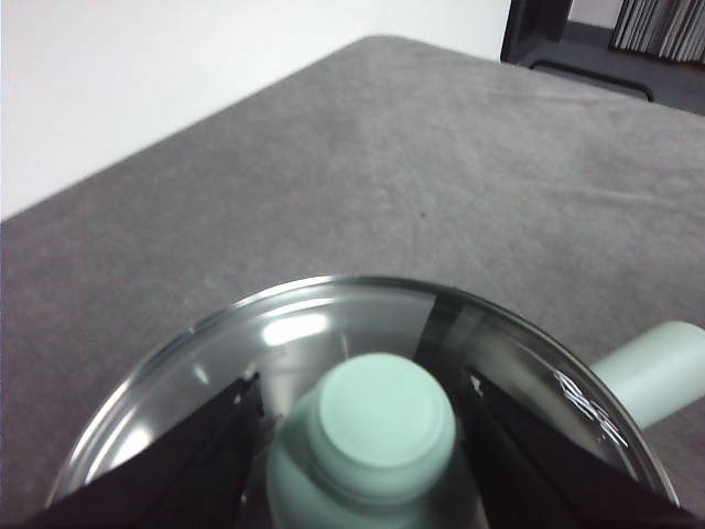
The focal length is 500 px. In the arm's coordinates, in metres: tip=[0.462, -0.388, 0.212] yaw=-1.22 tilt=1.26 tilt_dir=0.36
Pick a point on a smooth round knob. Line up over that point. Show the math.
Smooth round knob: at (383, 425)
Spot straight below the gripper: (364, 385)
Offset right in the image ≈ 0.004 m
Offset up in the image ≈ -0.022 m
Image right, in the arm's axes = (cos(yaw), sin(yaw)) = (cos(-1.22), sin(-1.22)) = (0.344, -0.939)
Image up, in the arm's axes = (-sin(yaw), cos(yaw)) = (0.939, 0.344)
Move = offset right × image right + offset up × image up = 0.004 × (0.344, -0.939) + (-0.022) × (0.939, 0.344) = (-0.019, -0.011) m
Goal = tip + move = (0.462, -0.388) + (-0.019, -0.011) = (0.443, -0.399) m
Length of the move = √((-0.019)² + (-0.011)²) = 0.022 m
Lined up before moving (within 0.02 m)? 0.022 ≥ 0.02, so no
